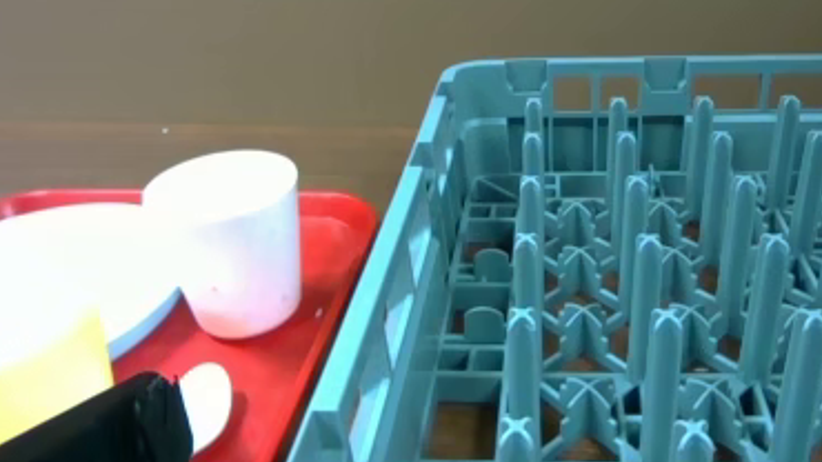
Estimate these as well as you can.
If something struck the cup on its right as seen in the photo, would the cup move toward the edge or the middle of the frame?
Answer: The edge.
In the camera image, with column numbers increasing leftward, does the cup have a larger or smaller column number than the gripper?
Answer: Larger.
